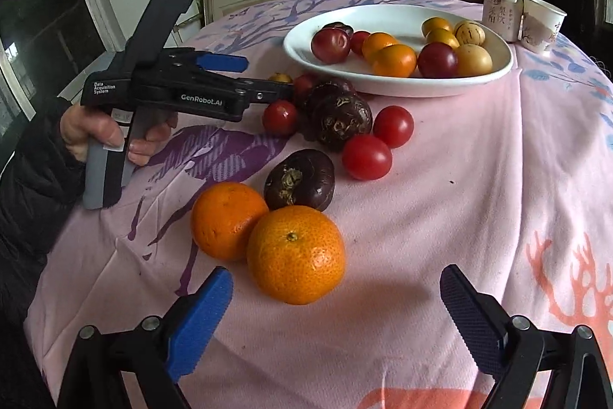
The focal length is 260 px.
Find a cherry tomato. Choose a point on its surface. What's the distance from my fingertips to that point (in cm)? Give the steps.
Where the fingertips would meet: pixel (339, 267), depth ≈ 12.9 cm
Cherry tomato: pixel (367, 156), depth ≈ 15.5 cm
Forward = object depth - fingertip depth = 15.5 - 12.9 = 2.6 cm
Right of the fingertips ≈ 1.7 cm
Down from the fingertips ≈ -5.9 cm
Total distance = √(forward² + right² + down²) = √(2.6² + 1.7² + (-5.9)²) = 6.7 cm
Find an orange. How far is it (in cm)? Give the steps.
Location: (296, 247)
Opposite edges: (274, 210), (318, 298)
Apparent size = √((318 - 274)² + (298 - 210)²) = 98 px
Physical size ≈ 4.4 cm
Depth = focal length · physical size / apparent size = 260 · 4.4 / 98 = 11.7 cm
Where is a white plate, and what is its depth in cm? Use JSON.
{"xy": [403, 21], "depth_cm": 31.7}
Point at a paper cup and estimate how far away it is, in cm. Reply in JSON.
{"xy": [538, 40], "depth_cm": 25.5}
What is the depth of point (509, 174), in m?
0.155
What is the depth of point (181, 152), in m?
0.220
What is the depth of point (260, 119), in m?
0.226
